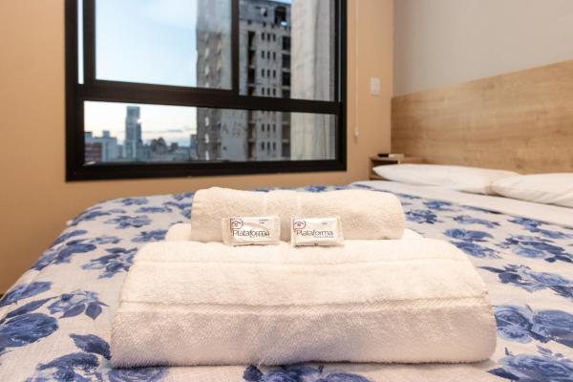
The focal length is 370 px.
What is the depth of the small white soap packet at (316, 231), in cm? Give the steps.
Edges: (290, 232), (341, 231)
Real size ≈ 7.5 cm
Size in pixels = √((341 − 290)² + (232 − 231)²) = 51 px
Depth = focal length × real size / size in pixels = 370 × 7.5 / 51 = 54.4 cm
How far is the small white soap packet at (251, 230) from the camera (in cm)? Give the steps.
Edges: (222, 232), (280, 230)
Real size ≈ 8.8 cm
Size in pixels = √((280 − 222)² + (232 − 230)²) = 58 px
Depth = focal length × real size / size in pixels = 370 × 8.8 / 58 = 56.1 cm
